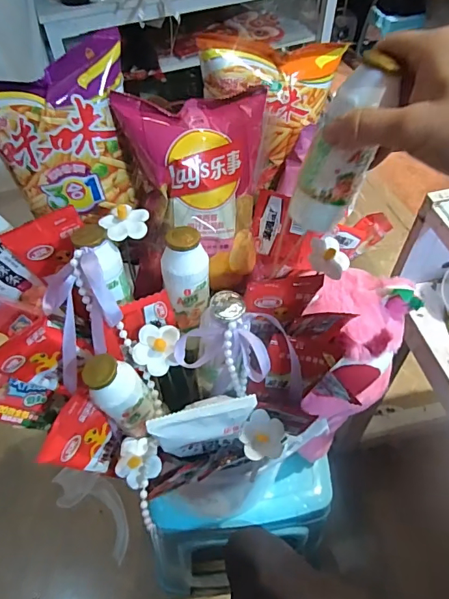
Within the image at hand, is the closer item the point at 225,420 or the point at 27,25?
the point at 225,420

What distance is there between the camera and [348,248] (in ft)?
1.468

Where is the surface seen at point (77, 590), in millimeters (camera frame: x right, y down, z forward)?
(-310, 606, 971)

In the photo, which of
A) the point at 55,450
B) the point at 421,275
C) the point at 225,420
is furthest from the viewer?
the point at 421,275

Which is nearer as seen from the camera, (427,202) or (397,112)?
(397,112)

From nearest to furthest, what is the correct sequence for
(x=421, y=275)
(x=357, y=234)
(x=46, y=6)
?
(x=357, y=234) < (x=421, y=275) < (x=46, y=6)

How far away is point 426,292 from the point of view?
2.152 ft

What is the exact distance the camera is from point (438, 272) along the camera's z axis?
2.129 ft

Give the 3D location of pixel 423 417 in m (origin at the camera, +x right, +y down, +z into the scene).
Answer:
(0.473, 0.276, 1.113)

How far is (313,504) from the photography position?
0.674 m

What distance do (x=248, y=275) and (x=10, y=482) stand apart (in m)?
0.961

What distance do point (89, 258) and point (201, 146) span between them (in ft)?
0.390

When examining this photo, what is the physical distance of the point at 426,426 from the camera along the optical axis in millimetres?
1088

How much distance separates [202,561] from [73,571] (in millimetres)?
278

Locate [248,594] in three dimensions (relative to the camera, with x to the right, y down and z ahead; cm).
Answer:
(2.6, 33.3, 53.7)

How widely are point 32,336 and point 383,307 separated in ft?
1.007

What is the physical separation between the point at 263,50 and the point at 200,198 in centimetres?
15.3

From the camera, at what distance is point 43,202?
36.3 centimetres

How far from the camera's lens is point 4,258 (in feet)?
1.173

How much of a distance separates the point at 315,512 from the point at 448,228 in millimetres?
438

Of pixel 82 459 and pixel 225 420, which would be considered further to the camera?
pixel 82 459

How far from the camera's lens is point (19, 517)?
1.024m

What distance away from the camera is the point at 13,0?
31.87 inches
